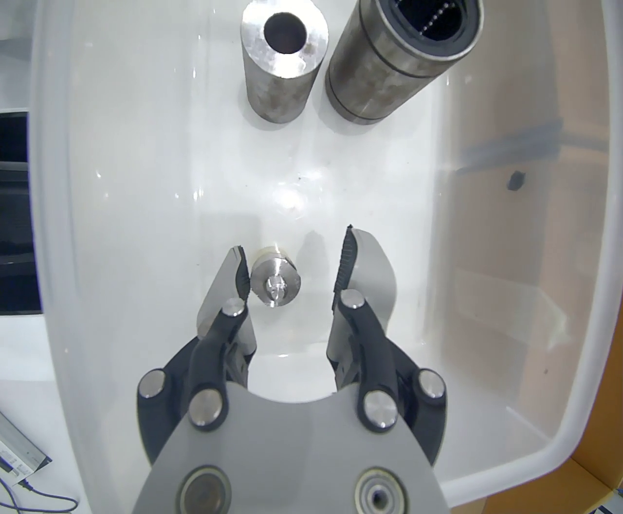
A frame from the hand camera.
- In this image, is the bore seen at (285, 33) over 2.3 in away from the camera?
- Yes.
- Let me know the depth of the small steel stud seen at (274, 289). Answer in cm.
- It's 11.1 cm away.
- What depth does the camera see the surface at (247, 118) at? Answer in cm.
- Depth: 14.5 cm.
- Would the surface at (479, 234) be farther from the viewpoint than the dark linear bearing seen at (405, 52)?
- Yes.
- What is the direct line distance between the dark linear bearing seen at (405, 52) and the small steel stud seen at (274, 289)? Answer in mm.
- Straight line: 112 mm.
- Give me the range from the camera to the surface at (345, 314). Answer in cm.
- That's 8.4 cm.
